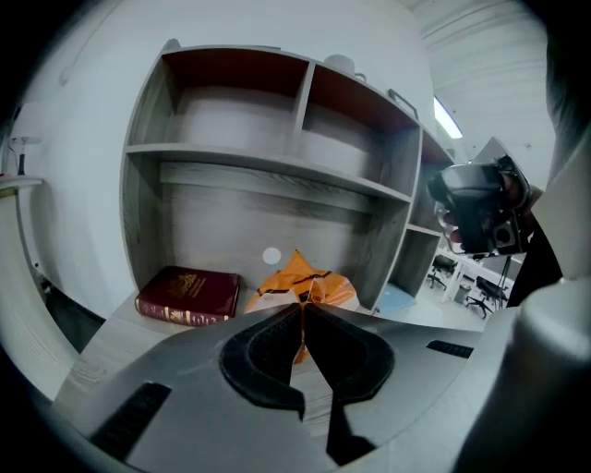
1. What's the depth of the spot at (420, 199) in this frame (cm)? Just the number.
45.4
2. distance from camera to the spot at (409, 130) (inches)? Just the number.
10.6
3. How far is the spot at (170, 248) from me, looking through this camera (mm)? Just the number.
301
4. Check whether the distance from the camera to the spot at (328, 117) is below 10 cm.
No
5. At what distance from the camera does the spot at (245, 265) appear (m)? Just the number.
0.372
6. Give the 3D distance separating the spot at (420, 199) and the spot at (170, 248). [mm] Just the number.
878
